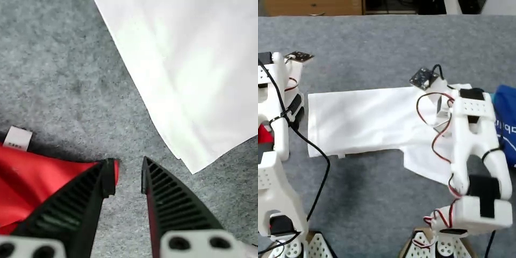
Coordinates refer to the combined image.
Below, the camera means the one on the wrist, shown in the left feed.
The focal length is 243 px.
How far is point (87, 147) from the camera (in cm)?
18.3
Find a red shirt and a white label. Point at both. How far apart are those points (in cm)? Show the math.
Red shirt: pixel (6, 188), depth ≈ 15.6 cm
White label: pixel (16, 138), depth ≈ 16.4 cm
Gap in the image plane ≈ 3.1 cm
Depth gap = 16.4 - 15.6 = 0.8 cm
Total distance = sqrt(gap in the image plane^2 + depth gap^2) = sqrt(3.1^2 + 0.8^2) = 3.2 cm
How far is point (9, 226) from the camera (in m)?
0.158
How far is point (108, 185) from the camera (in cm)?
12.2
